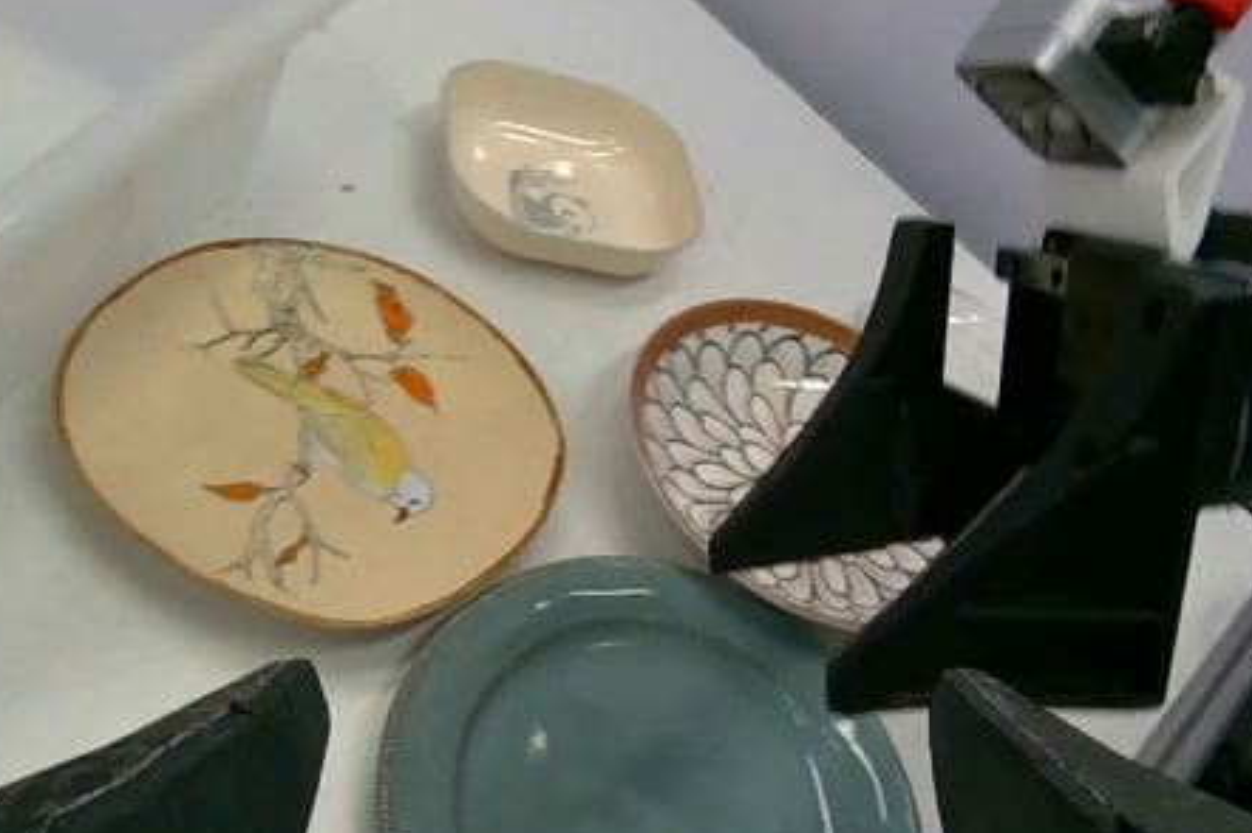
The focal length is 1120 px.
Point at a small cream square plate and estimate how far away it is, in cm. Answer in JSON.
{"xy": [573, 174], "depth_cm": 63.9}
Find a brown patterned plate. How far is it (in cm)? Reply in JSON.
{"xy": [290, 412], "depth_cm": 46.9}
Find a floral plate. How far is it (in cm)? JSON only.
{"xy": [735, 372], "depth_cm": 58.5}
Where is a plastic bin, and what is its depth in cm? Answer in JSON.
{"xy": [32, 60], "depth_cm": 51.8}
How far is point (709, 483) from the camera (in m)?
0.54
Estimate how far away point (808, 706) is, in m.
0.48
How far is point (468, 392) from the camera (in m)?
0.51
